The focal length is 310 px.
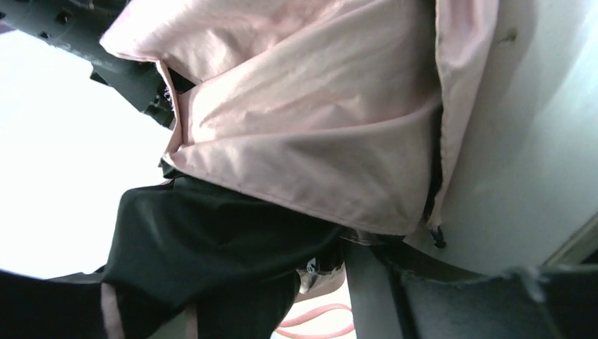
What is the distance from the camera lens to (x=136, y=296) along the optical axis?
61 mm

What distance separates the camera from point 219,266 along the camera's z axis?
0.249 feet

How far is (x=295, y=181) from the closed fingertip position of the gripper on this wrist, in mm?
70

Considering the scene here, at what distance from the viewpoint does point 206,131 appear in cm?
9.3

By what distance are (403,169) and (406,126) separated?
0.012 metres

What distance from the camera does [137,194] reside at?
3.19 inches

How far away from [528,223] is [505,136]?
0.073 ft

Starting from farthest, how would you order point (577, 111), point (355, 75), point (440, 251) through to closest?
point (440, 251) > point (355, 75) > point (577, 111)

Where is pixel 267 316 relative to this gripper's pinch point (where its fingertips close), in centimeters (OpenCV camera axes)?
(-0.4, 2.8, -5.4)

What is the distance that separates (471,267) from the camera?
3.73 inches

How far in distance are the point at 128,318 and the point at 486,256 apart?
9.3 cm

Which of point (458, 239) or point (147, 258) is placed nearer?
point (147, 258)

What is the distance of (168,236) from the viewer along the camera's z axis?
0.076m

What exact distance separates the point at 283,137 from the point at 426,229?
0.206 feet

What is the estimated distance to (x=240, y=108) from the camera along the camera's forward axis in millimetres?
90

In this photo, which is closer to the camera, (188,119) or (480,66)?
(480,66)

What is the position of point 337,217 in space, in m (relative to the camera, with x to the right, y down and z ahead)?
(0.011, 0.012, 0.084)

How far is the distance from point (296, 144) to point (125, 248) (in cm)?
4.9

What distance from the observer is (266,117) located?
0.288 feet

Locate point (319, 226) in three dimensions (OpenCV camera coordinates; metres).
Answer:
(0.007, 0.016, 0.090)

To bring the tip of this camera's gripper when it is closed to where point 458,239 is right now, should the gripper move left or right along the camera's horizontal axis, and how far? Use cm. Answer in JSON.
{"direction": "right", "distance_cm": 5.7}

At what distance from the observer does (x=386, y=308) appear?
72 mm

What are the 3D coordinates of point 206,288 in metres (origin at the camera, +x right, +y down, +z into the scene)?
(-0.022, 0.028, 0.074)

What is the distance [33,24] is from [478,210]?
0.167 m

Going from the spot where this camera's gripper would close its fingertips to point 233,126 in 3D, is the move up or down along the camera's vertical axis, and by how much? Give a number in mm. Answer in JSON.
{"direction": "up", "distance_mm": 31}

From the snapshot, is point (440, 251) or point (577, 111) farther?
point (440, 251)

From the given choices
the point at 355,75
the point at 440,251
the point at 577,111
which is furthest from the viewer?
the point at 440,251
